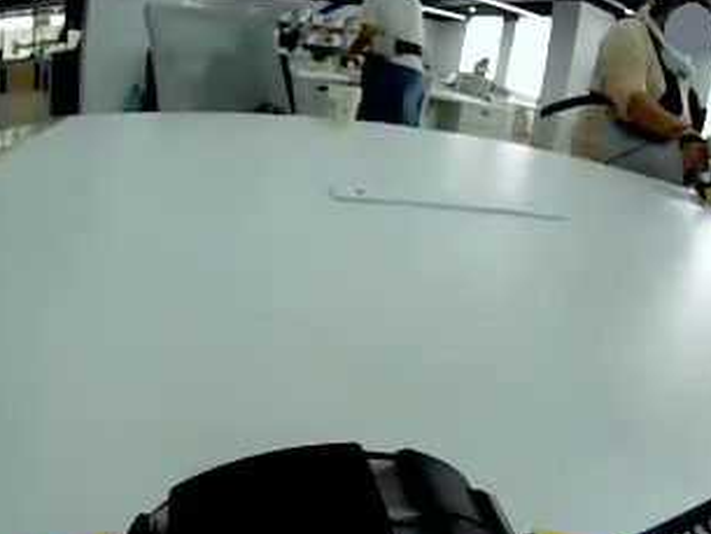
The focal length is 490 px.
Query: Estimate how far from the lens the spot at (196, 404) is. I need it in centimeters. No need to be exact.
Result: 21 centimetres
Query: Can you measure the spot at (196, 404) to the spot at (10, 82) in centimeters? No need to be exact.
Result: 608 centimetres
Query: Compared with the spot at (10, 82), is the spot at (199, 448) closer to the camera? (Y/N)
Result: Y
